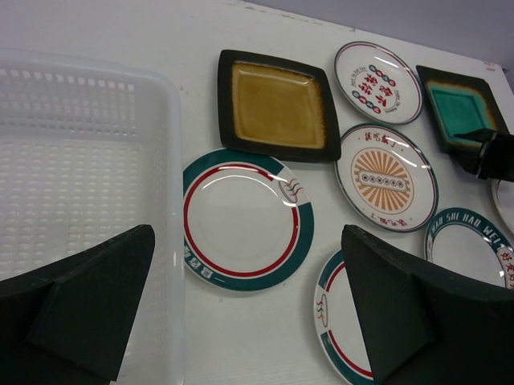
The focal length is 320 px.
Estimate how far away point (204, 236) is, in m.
0.40
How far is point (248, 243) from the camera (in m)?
0.41
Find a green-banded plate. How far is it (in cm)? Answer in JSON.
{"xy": [245, 218], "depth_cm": 42.5}
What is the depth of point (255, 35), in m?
0.56
